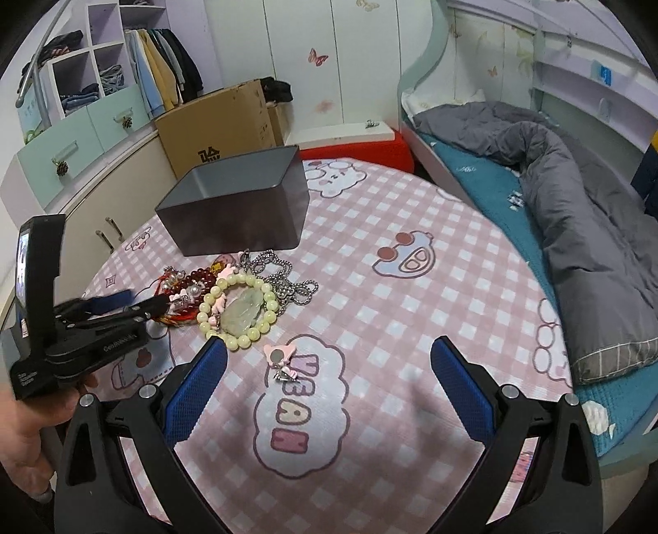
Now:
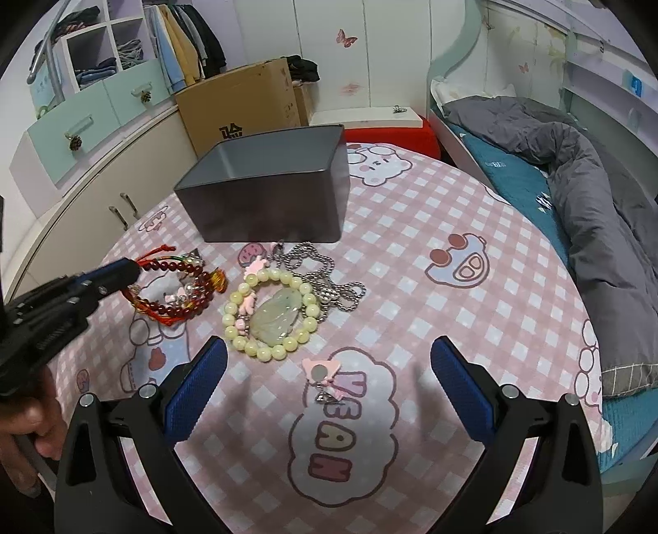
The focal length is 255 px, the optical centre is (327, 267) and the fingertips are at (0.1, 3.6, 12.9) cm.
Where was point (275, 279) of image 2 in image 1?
[242, 282]
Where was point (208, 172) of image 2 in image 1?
[185, 193]
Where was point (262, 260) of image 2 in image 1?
[231, 267]
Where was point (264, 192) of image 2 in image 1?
[231, 209]
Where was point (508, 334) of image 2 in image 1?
[454, 316]
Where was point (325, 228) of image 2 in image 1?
[284, 236]
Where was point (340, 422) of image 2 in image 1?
[297, 398]
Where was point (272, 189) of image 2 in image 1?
[237, 206]
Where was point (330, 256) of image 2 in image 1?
[289, 260]
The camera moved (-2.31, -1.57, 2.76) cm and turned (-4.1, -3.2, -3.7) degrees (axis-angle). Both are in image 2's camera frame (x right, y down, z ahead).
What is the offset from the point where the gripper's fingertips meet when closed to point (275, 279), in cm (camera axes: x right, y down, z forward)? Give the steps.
Same point in image 1: (242, 282)
Lens distortion: small
With the camera's turn undone = (242, 282) rotated by (4.1, 3.2, 3.7) degrees = (257, 259)
Disparity in y = 259 - 279 = -20 px
Pixels from centre = 259 - 267 = -8 px
Depth = (focal length · move down - pixels from centre · move ahead) / disparity = (255 · (-1.57) - (-8) · 2.76) / (-20) = (-400.35 - (-22.08)) / (-20) = -378.27 / (-20) = 18.9 cm
Right of the camera = (x - centre x) · depth / focal length = (275 - 327) · 18.9 / 255 = -3.9 cm
Down from the camera = (y - centre y) · depth / focal length = (279 - 267) · 18.9 / 255 = 0.9 cm
From the fingertips = (right, down, depth) - fingertips = (-3.9, 0.9, 18.9) - (0.1, 3.6, 12.9) = (-4.0, -2.7, 6.0) cm
Would closing now pinch that exact spot? no
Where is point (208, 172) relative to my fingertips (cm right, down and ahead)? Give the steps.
Same point in image 1: (185, 193)
Lens distortion: too large to triangulate
Depth ≈ 23.3 cm
Right of the camera ≈ -12.5 cm
Down from the camera ≈ -10.0 cm
From the fingertips = (right, down, depth) - fingertips = (-12.5, -10.0, 23.3) - (0.1, 3.6, 12.9) = (-12.6, -13.6, 10.4) cm
Would closing now pinch that exact spot? no
